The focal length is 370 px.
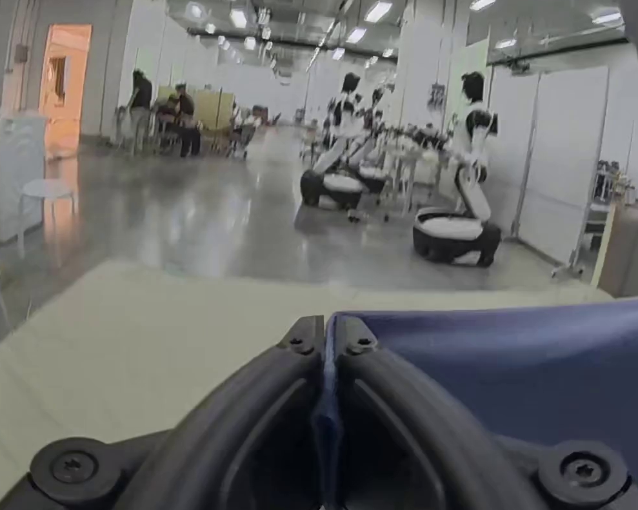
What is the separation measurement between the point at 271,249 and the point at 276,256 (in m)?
0.154

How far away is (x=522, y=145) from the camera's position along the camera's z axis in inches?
137.90

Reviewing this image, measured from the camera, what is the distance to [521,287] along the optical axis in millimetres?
2581

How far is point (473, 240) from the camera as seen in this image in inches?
110.14

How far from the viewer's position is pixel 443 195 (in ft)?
17.618

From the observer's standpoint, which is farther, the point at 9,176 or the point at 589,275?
the point at 589,275

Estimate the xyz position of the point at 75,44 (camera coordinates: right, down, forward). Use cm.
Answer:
(-521.4, -399.6, 562.9)

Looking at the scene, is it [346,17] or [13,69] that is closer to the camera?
[13,69]

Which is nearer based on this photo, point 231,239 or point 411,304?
point 411,304

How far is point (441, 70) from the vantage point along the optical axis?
223.68 inches

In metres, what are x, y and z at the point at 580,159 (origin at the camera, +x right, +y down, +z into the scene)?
(2.309, -0.711, 2.616)

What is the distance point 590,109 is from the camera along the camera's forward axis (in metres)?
2.408

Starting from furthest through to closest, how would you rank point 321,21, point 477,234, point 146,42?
point 321,21 > point 146,42 > point 477,234

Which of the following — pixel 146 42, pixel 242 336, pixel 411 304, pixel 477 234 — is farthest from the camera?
pixel 146 42

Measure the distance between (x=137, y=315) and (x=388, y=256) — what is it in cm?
240.4

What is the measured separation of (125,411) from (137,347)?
215mm

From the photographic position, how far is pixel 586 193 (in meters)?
2.583

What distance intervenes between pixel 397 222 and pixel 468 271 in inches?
56.12

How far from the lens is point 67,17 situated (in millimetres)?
5197

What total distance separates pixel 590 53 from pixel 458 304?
10053 millimetres

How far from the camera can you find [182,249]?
2.710 metres

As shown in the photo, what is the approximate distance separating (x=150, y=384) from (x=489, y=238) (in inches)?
108.74

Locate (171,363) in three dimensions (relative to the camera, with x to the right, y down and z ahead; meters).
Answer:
(-0.327, 0.259, 0.779)
